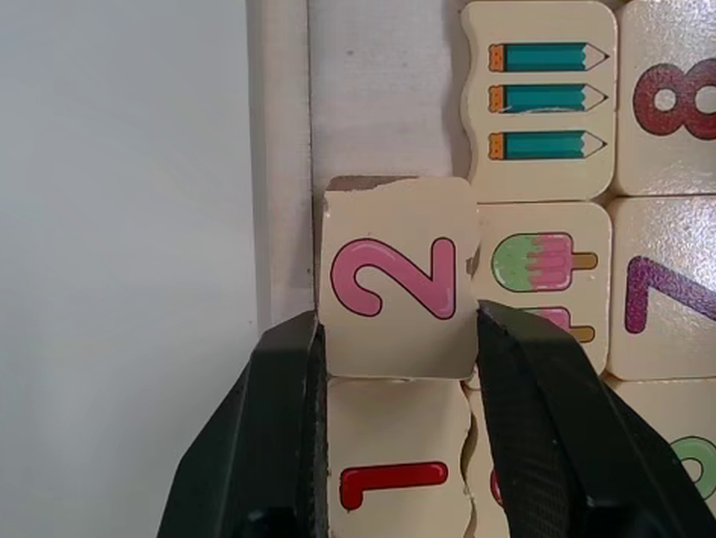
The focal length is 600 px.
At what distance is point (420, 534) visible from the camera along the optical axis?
0.118 m

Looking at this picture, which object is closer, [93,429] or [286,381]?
[286,381]

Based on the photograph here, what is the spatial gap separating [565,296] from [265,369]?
0.063 meters

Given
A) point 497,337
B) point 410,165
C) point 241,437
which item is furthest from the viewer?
point 410,165

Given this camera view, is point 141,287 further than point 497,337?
Yes

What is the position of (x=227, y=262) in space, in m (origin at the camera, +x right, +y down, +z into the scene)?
(-0.024, -0.001, 0.111)

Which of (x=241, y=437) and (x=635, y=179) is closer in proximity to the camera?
(x=241, y=437)

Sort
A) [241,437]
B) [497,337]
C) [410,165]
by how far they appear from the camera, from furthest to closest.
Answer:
1. [410,165]
2. [497,337]
3. [241,437]

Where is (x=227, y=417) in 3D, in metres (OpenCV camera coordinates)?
(-0.016, 0.018, 0.072)

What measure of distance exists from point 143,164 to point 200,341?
0.114 feet

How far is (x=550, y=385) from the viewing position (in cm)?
7.4

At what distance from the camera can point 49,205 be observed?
108 millimetres

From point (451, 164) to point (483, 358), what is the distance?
36mm

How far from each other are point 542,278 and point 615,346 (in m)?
0.020

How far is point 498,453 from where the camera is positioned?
0.092m

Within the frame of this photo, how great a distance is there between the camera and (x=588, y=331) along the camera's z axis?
114 mm

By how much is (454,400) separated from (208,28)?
0.082 meters

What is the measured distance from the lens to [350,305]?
3.76 inches

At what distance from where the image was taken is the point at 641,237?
11.3 cm

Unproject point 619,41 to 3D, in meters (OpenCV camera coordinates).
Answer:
(0.047, -0.041, 0.107)

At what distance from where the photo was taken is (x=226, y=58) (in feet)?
0.347

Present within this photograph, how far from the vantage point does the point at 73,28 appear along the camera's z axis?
0.104 meters

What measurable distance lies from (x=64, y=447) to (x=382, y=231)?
76 millimetres
